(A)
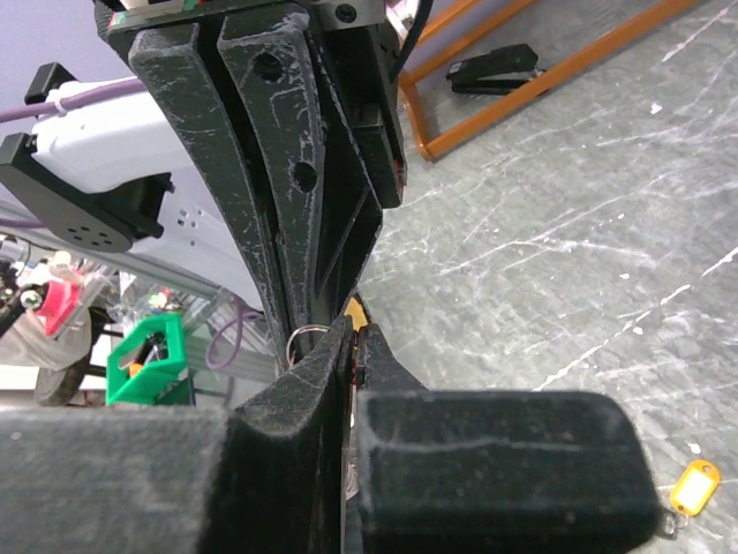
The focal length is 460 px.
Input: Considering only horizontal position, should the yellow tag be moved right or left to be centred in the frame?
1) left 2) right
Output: 1
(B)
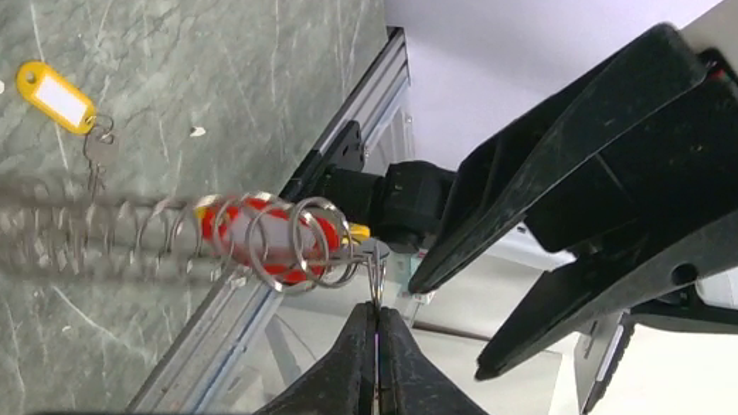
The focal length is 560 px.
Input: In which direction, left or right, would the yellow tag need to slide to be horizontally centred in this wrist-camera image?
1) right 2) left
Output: 1
